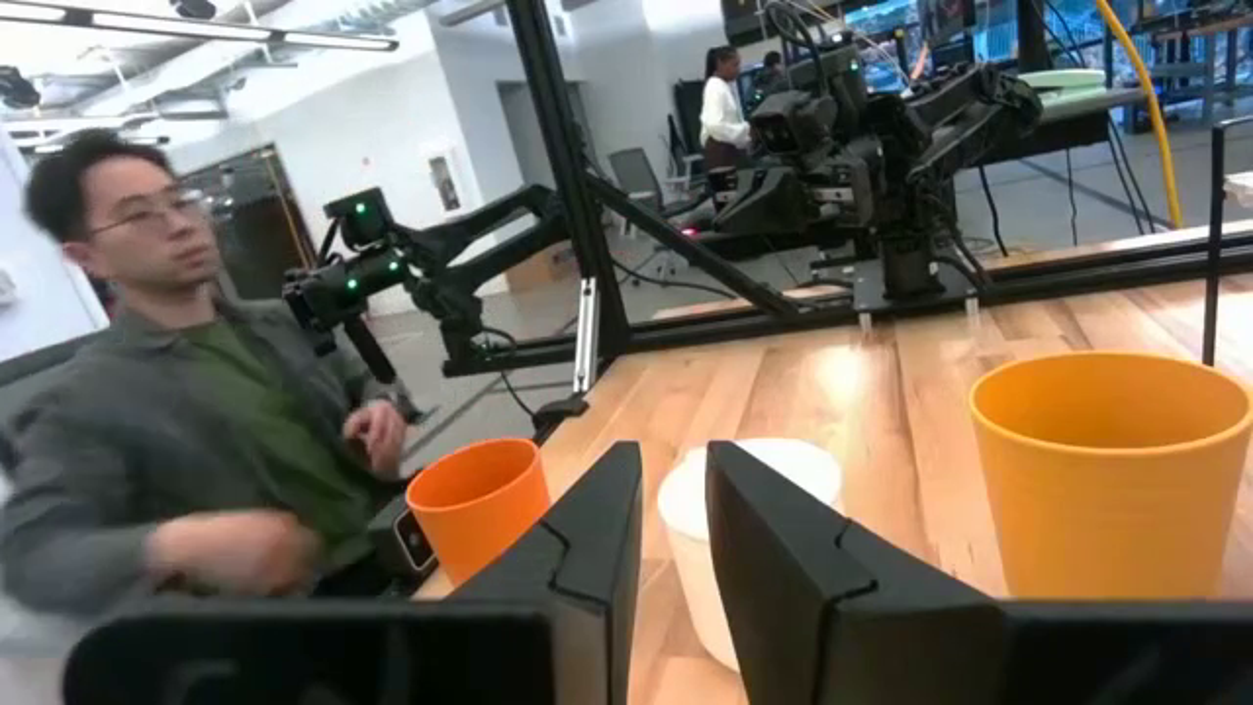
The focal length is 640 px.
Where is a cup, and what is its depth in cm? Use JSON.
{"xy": [498, 500], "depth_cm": 33.9}
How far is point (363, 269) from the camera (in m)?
0.735
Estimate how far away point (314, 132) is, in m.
4.822
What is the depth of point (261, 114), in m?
4.753
